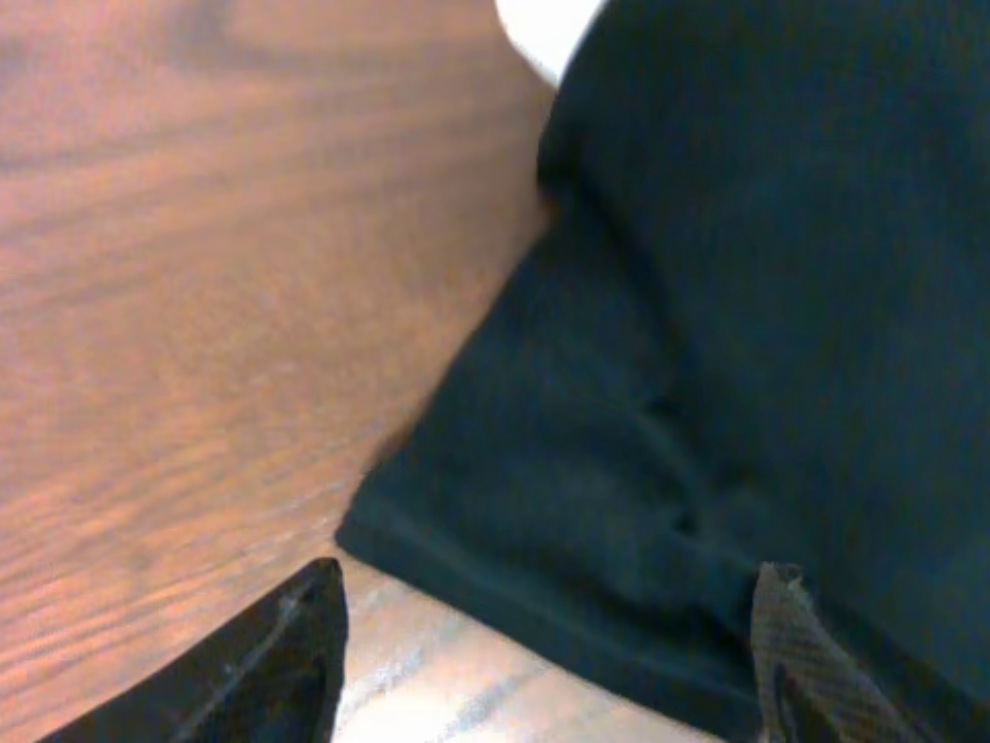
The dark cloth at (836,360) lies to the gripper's right.
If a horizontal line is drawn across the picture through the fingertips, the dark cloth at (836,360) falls above it.
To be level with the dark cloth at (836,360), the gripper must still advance 0.108 metres.
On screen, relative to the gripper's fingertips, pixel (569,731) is lower.
